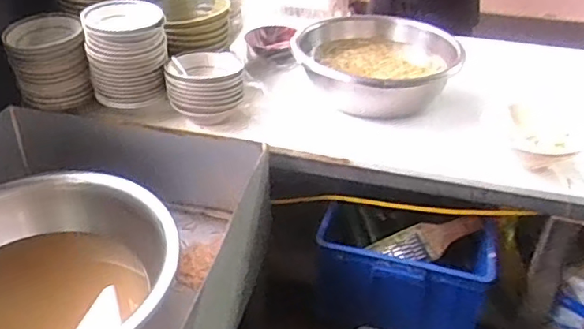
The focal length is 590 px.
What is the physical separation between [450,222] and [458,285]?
17.3 cm

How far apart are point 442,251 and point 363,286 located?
0.225 metres

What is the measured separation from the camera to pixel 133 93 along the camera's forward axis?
125.3 cm

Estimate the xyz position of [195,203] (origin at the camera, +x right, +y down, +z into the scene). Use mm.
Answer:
(-217, 88, 1302)

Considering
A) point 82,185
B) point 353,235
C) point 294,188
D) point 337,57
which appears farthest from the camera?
point 294,188

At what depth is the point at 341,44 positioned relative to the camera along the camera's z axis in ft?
4.991

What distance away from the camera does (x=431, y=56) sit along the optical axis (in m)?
1.416

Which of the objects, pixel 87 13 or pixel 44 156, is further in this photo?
pixel 44 156

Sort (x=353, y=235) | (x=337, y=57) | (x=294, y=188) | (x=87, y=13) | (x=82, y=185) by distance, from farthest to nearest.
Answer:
(x=294, y=188)
(x=337, y=57)
(x=353, y=235)
(x=87, y=13)
(x=82, y=185)

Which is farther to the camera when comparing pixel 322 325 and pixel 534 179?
pixel 322 325

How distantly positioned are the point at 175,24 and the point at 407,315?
0.846 metres

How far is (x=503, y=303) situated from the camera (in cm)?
140.2

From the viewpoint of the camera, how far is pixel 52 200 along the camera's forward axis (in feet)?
3.391

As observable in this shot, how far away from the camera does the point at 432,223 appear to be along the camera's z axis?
1327mm

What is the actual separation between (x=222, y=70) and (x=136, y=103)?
0.202m

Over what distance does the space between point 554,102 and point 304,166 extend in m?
0.688

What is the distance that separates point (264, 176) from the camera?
3.811 feet

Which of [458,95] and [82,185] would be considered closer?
[82,185]

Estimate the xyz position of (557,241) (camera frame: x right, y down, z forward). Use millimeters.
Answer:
(533, 155, 1214)

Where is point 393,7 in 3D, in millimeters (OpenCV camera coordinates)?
(375, -584, 2190)

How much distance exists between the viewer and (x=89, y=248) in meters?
1.376

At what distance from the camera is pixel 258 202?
1.131m

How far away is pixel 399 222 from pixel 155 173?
0.570m
